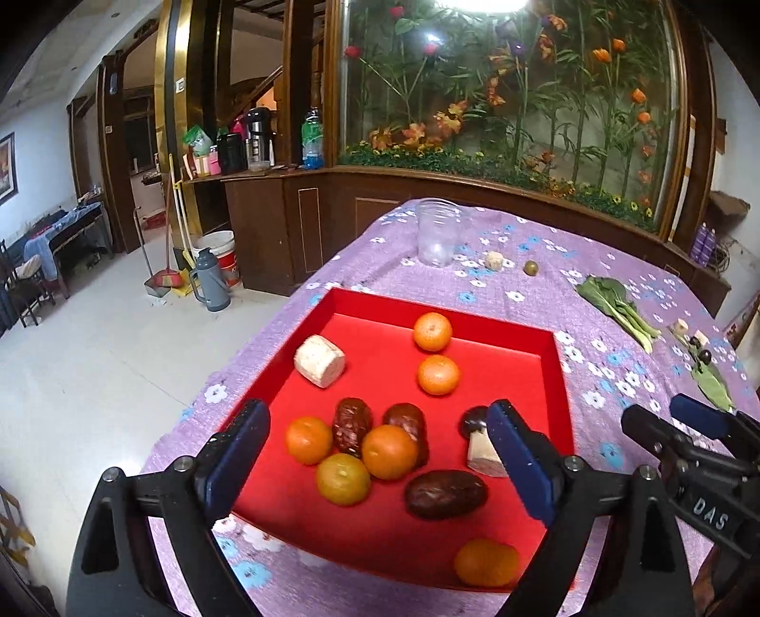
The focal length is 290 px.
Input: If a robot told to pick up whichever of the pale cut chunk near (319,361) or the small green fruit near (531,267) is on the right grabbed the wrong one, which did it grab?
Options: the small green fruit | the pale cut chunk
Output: the pale cut chunk
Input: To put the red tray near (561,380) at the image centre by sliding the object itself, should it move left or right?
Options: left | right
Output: left
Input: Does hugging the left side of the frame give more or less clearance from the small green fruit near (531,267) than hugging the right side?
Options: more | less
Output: more
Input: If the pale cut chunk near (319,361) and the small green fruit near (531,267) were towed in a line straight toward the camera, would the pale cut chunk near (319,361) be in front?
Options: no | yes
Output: yes
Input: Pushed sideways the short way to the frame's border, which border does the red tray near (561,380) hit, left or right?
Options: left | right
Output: right
